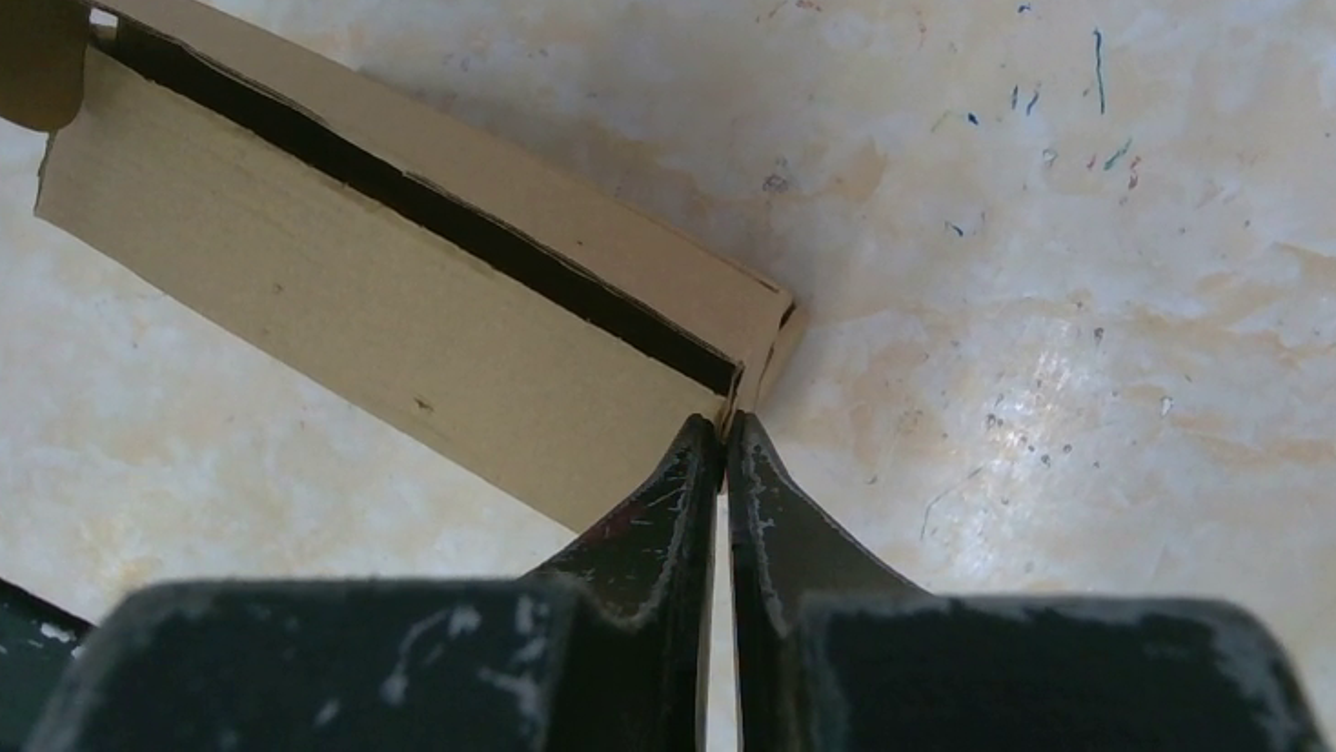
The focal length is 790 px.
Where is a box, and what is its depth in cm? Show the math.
Position in the image: (425, 268)
Opposite edges: (267, 351), (405, 97)
Apparent size = sqrt((405 - 267)**2 + (351 - 97)**2) = 289 px
Real size ~ 6.9 cm
Depth = focal length * real size / apparent size = 790 * 6.9 / 289 = 18.9 cm
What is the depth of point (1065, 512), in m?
0.248
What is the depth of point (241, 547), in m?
0.301
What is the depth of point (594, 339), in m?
0.166
